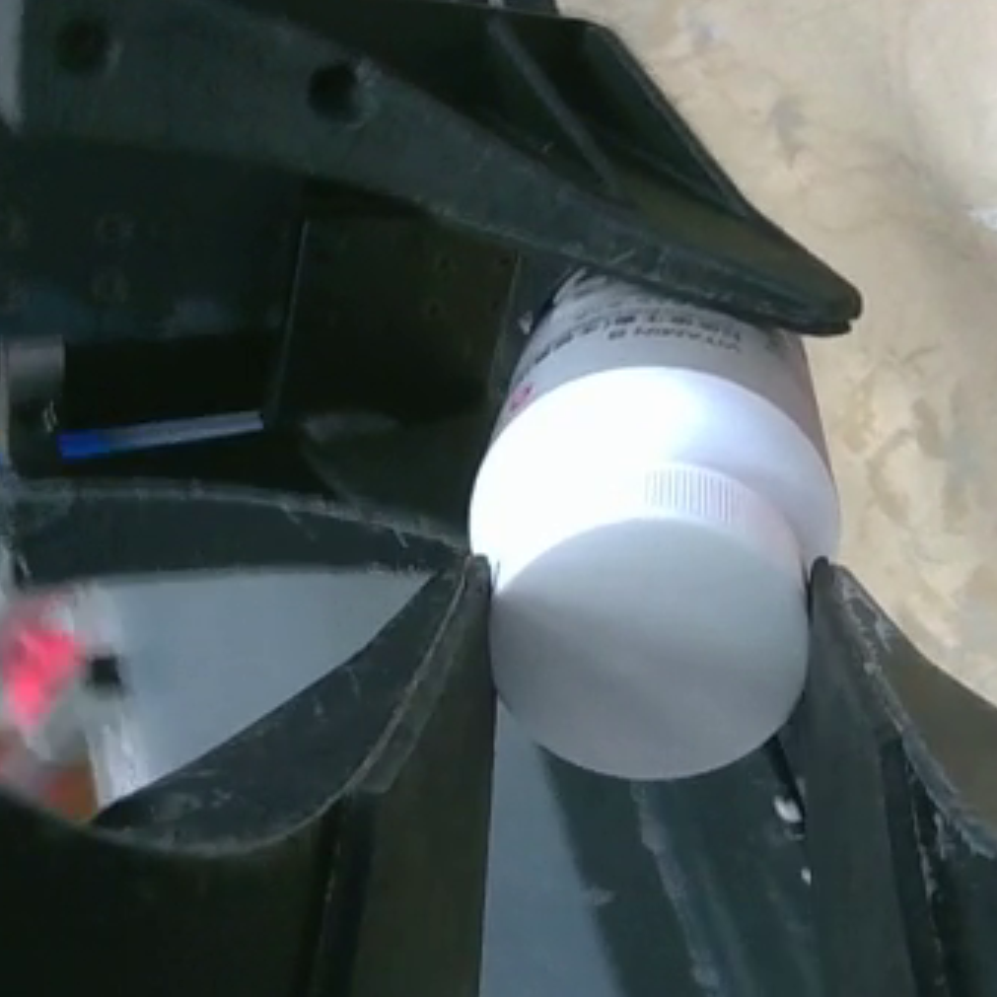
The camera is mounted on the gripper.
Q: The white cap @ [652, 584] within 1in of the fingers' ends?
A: yep
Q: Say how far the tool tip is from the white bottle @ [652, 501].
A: about 0.019m
